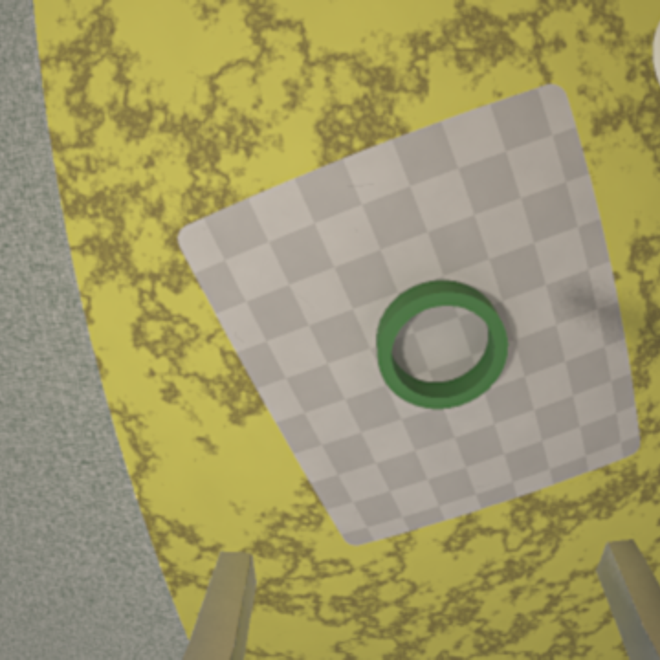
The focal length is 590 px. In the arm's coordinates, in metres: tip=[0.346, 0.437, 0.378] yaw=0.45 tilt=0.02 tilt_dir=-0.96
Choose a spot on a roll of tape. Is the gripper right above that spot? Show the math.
Roll of tape: pixel (455, 385)
Spot straight below the gripper: (378, 209)
Gap right in the image ≈ 0.062 m
Gap up in the image ≈ -0.136 m
Image right, in the arm's axes = (cos(yaw), sin(yaw)) = (cos(0.45), sin(0.45)) = (0.900, 0.435)
Image up, in the arm's axes = (-sin(yaw), cos(yaw)) = (-0.435, 0.900)
Move = gap right · image right + gap up · image up = 0.062 · (0.900, 0.435) + (-0.136) · (-0.435, 0.900) = (0.115, -0.095) m
New position = tip + move = (0.346, 0.437) + (0.115, -0.095) = (0.461, 0.342) m
Distance to move = √(0.115² + (-0.095)²) = 0.149 m
Lined up (within 0.02 m)? 0.149 ≥ 0.02, so no
